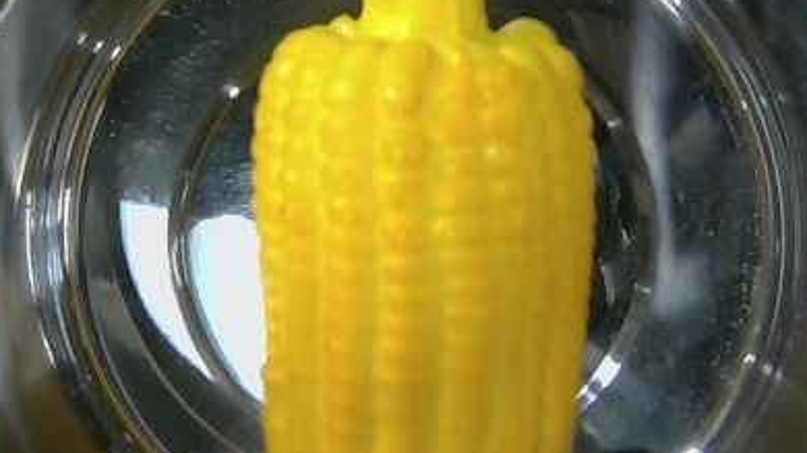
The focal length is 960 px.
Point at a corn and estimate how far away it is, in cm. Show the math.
Position in the image: (425, 154)
Endpoints: (265, 304), (586, 304)
Size in pixels = 586 − 265 = 321 px
Real size ≈ 5.6 cm
Depth = focal length × real size / size in pixels = 960 × 5.6 / 321 = 16.7 cm
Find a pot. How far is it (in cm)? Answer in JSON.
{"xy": [71, 381], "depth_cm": 25.1}
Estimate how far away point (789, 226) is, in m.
0.235
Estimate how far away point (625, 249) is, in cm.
27.0
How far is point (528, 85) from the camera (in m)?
0.161
